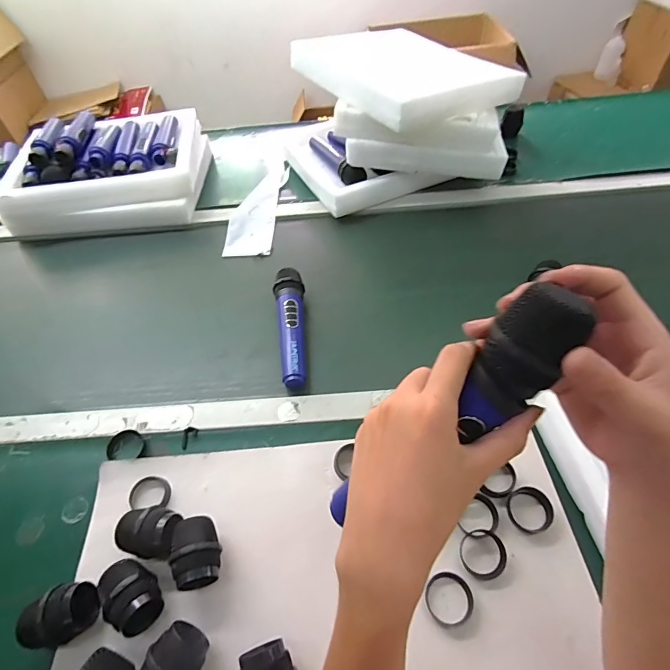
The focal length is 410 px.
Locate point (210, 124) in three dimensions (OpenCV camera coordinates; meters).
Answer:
(-0.774, -1.305, 2.543)

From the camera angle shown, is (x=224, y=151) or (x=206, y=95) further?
(x=206, y=95)

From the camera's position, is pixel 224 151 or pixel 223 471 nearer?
pixel 223 471

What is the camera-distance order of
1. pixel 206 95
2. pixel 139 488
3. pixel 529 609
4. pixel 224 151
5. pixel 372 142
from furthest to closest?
pixel 206 95 > pixel 224 151 > pixel 372 142 > pixel 139 488 > pixel 529 609

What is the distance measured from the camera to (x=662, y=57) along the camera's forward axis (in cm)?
198.2

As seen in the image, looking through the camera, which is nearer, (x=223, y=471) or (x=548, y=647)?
(x=548, y=647)

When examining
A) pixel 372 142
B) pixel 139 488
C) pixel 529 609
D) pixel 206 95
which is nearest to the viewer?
pixel 529 609

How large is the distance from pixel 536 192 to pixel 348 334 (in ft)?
1.616

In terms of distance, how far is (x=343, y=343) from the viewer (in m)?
0.641

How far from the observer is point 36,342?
70.9 centimetres

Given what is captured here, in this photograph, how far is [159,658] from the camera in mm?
341

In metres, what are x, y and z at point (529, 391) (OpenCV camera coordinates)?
(0.111, 0.032, 0.234)

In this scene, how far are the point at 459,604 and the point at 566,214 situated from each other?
0.726 meters

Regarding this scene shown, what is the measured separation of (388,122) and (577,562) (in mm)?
642

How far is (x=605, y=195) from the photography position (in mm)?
804

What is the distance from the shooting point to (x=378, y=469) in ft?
0.742

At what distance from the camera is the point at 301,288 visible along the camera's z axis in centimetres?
63.6

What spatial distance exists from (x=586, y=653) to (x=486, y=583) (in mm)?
93

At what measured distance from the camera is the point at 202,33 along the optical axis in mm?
2318

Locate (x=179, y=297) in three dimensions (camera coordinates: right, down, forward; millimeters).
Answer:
(-284, -68, 747)

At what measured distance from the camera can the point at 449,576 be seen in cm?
40.1

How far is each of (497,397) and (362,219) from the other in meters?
0.604

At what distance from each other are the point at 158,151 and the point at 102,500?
25.84 inches
